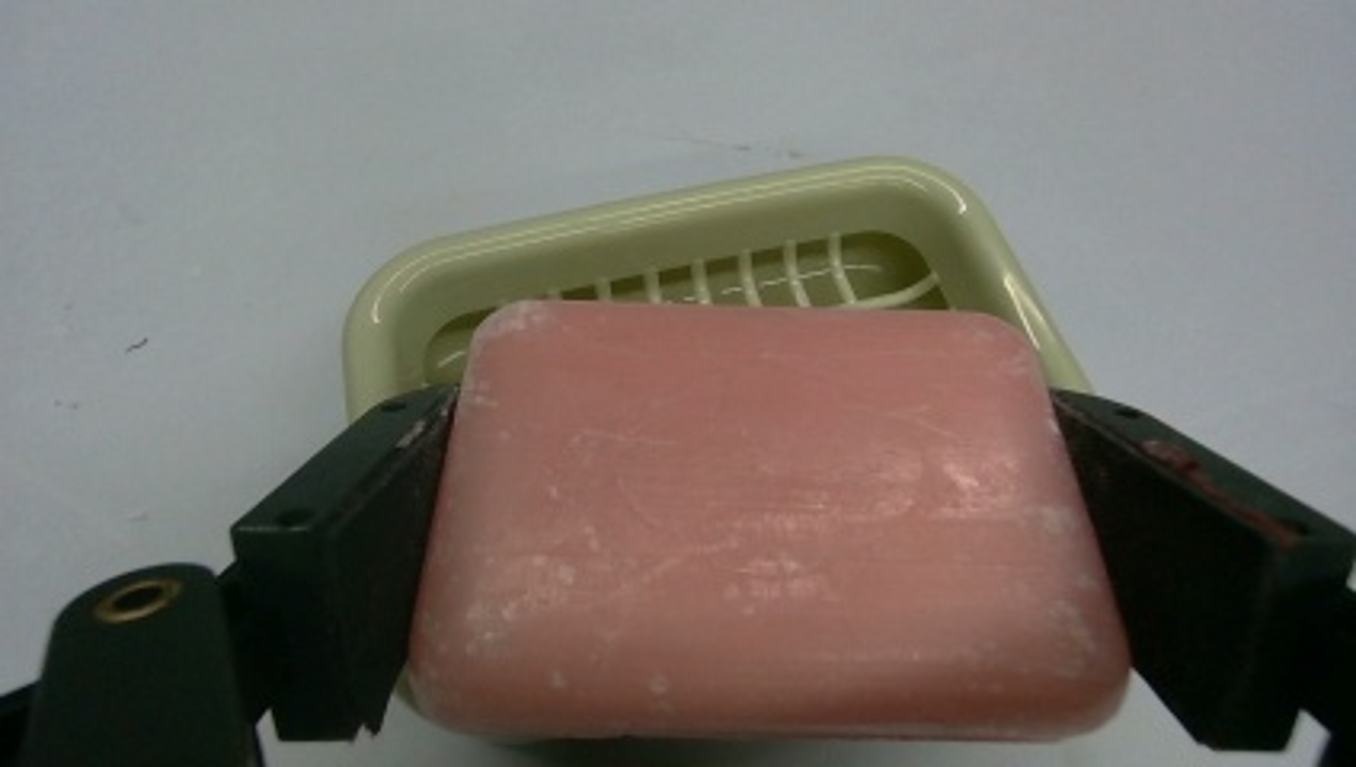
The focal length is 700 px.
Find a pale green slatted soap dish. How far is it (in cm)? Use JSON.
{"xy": [865, 231], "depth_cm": 14.4}
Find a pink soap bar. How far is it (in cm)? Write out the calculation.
Position in the image: (765, 544)
Opposite edges: (436, 520), (1085, 520)
Apparent size = 1085 - 436 = 649 px
Real size ≈ 7.1 cm
Depth = focal length · real size / apparent size = 700 · 7.1 / 649 = 7.7 cm
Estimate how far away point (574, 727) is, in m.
0.068
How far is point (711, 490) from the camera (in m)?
0.075
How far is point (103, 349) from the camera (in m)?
0.149
